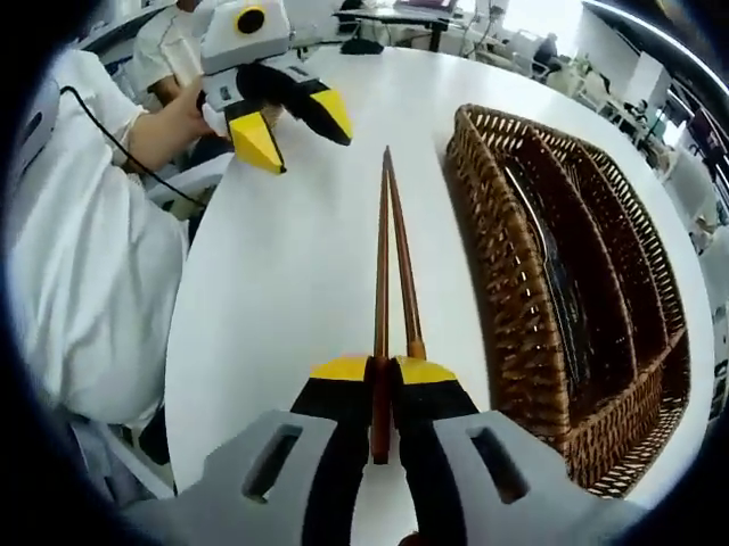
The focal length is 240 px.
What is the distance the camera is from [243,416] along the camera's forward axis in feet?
0.303

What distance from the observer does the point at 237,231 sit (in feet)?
0.496

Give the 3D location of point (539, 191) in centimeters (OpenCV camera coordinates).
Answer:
(14.6, -5.7, 18.0)

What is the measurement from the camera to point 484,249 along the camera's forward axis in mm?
144

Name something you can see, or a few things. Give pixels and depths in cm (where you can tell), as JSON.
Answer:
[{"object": "white sleeve", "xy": [68, 273]}, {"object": "wicker tray", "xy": [501, 284], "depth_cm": 12.4}]

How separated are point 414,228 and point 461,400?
0.115 metres

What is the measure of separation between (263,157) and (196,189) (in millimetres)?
340

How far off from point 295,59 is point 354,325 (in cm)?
21.3

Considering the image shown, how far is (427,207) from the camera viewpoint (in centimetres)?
17.2

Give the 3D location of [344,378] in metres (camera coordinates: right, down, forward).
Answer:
(-0.014, 0.050, 0.086)

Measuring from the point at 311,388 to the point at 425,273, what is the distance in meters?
0.094

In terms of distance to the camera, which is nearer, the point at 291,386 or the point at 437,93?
the point at 291,386

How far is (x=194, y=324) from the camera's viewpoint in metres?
0.115

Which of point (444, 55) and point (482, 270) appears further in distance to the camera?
point (444, 55)

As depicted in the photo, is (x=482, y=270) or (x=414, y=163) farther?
(x=414, y=163)

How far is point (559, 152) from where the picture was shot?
0.677 feet

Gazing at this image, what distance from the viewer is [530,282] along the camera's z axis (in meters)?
0.099

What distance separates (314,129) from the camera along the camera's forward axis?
5.86 inches
